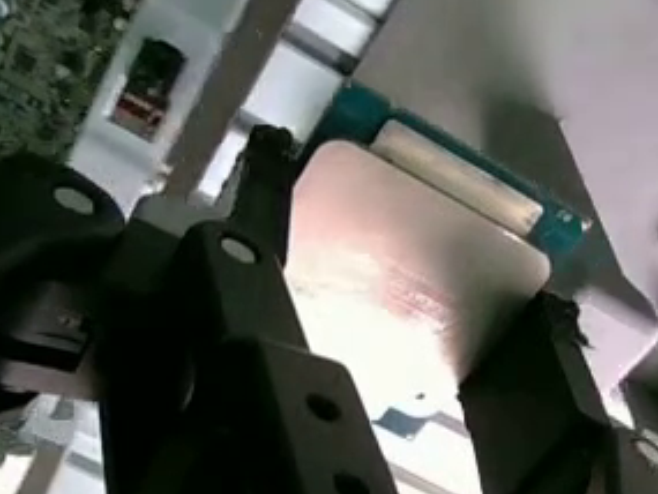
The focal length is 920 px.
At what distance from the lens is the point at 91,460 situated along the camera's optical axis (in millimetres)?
454

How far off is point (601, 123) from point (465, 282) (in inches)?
8.85

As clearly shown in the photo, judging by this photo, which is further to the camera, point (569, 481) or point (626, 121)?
point (626, 121)

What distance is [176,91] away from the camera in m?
0.180

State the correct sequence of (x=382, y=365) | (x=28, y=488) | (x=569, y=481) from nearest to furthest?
1. (x=569, y=481)
2. (x=382, y=365)
3. (x=28, y=488)

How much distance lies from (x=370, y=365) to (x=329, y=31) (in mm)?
217

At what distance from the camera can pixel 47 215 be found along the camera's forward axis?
103 millimetres

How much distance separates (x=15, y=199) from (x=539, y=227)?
0.078m

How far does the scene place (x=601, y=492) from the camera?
0.108m

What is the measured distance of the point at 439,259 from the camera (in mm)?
146

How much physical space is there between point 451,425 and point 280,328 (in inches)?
13.49

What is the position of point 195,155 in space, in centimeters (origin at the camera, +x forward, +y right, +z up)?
(35.0, -5.0, 3.4)

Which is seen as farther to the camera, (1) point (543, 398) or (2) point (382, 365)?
(2) point (382, 365)

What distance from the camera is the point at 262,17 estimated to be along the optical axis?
32.5cm

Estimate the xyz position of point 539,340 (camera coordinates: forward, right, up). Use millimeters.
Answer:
(142, 33, -15)

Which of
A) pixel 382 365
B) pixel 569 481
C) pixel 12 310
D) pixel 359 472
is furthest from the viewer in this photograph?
pixel 382 365

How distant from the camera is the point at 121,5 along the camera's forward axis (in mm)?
323

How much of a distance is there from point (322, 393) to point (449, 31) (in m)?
0.270

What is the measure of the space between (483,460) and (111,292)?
0.067 metres

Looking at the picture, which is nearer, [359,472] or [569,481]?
[359,472]

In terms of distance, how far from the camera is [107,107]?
18.3 centimetres

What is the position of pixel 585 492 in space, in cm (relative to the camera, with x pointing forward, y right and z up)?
(11.5, 3.3, -3.1)

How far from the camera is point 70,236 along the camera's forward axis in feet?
0.335
